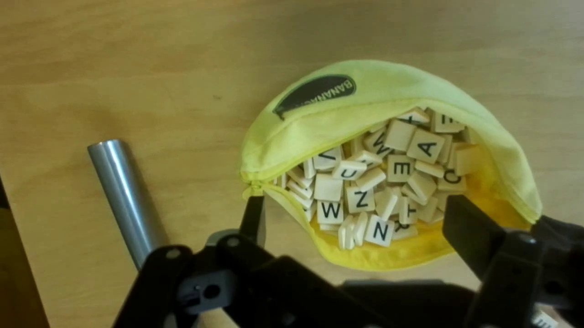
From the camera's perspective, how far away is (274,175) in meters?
0.197

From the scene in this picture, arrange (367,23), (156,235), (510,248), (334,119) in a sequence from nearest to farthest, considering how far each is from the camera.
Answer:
(510,248) < (334,119) < (367,23) < (156,235)

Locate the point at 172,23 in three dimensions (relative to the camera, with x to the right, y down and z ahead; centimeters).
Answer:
(-8.0, -9.4, 22.0)

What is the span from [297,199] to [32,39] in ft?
0.686

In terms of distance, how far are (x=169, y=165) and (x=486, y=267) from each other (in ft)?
0.683

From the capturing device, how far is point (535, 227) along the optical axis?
191 millimetres

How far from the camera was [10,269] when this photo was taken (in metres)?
1.161

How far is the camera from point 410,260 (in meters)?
0.224

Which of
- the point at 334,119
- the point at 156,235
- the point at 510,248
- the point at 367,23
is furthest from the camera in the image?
the point at 156,235

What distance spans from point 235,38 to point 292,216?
133mm

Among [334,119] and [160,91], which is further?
[160,91]

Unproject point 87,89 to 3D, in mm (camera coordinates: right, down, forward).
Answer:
(-144, -53, 234)

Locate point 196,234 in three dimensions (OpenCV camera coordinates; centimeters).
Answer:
(-7.7, 5.4, 26.3)

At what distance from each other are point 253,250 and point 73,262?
0.783 feet

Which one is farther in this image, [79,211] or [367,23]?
[79,211]

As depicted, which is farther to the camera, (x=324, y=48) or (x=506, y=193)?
(x=324, y=48)

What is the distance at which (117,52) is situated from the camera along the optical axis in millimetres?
227

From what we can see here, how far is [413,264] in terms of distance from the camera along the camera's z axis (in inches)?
8.74

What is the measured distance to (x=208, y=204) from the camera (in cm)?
25.6

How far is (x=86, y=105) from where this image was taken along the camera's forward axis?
0.778 feet

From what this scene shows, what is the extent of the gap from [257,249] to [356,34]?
165mm

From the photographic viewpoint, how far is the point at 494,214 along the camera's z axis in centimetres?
21.2

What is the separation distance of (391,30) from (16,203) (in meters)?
0.305
